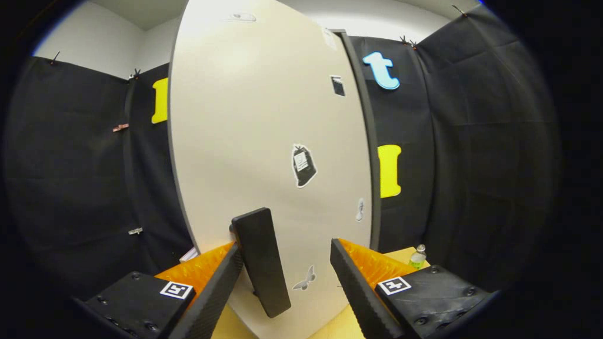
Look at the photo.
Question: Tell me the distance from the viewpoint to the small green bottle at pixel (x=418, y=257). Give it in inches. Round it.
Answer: 19 inches.

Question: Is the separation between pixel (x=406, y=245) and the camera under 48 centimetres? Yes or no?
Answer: No.

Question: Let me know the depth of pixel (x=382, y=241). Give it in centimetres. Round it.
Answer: 92 centimetres.

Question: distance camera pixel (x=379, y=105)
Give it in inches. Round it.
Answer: 32 inches.

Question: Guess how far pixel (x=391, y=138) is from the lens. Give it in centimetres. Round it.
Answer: 85 centimetres.

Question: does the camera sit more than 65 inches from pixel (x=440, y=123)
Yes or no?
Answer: No.

